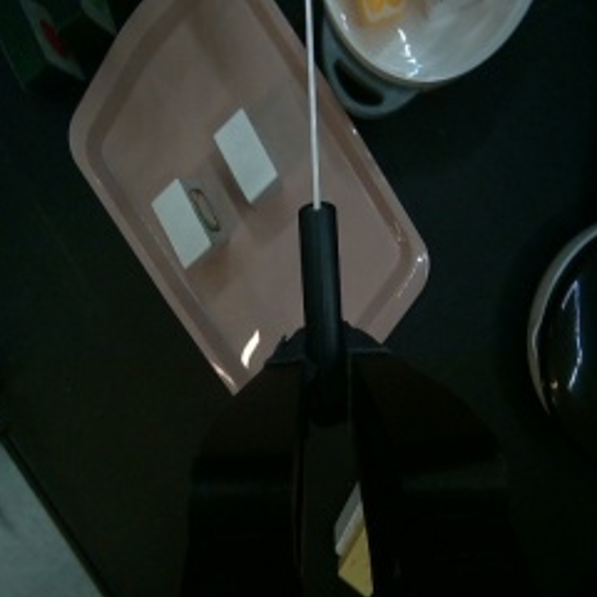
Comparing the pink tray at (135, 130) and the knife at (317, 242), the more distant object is the pink tray.
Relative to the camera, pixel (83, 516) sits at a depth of 29.9 centimeters.
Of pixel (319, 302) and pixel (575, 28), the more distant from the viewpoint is pixel (575, 28).
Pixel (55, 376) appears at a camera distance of 28.4 centimeters.
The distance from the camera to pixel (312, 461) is 28.2 centimeters.
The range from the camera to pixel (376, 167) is 24.2 centimeters.
